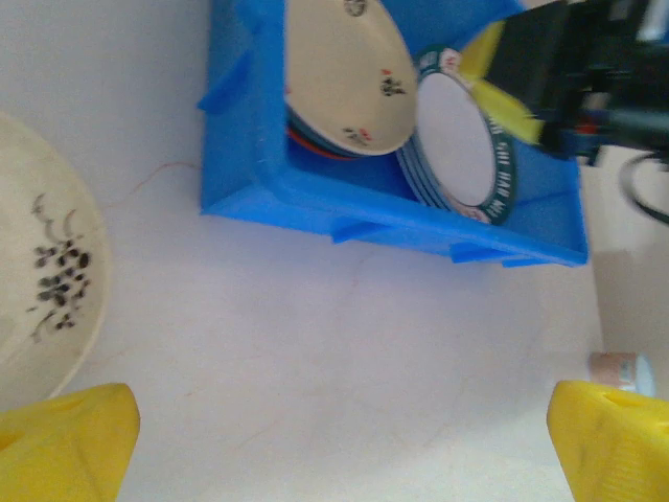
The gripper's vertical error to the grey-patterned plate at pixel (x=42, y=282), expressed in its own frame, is 0.8 in down.
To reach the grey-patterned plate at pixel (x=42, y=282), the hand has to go left.
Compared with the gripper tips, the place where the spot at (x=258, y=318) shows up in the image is higher.
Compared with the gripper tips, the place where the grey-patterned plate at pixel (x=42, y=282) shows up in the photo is higher.
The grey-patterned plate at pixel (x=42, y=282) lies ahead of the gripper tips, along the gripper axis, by 3.5 in.
